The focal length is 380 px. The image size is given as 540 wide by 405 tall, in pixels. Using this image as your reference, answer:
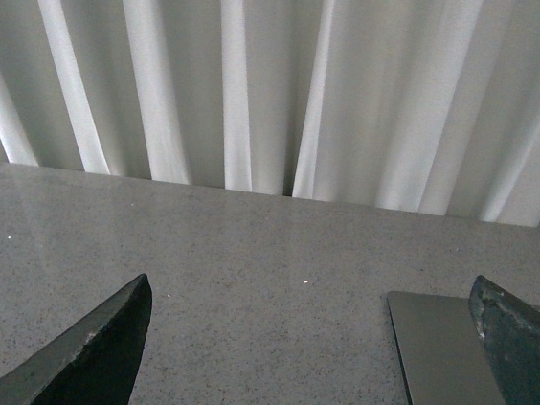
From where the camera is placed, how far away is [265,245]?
1.906 ft

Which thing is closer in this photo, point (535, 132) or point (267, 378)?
point (267, 378)

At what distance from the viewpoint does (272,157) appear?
2.177 feet

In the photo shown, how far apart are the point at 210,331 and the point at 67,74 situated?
0.496 metres

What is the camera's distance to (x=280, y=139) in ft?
2.126

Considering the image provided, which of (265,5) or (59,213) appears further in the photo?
(59,213)

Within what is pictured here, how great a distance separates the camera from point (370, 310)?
0.474m

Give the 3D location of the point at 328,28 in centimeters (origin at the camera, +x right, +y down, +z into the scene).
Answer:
(8.0, -23.6, 52.0)

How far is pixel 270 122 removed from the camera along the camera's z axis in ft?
2.052

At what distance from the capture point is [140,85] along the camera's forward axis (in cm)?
63.6

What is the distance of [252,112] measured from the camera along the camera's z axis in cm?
60.9

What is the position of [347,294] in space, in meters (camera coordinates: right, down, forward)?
(0.101, 0.120, 0.498)

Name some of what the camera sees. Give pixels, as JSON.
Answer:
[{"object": "laptop", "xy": [439, 355]}]

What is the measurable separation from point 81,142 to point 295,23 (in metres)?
0.449

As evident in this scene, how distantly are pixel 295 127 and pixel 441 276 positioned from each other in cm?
32.8

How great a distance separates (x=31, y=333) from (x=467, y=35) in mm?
646

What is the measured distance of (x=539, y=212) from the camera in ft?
2.146

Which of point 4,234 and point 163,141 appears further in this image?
point 163,141
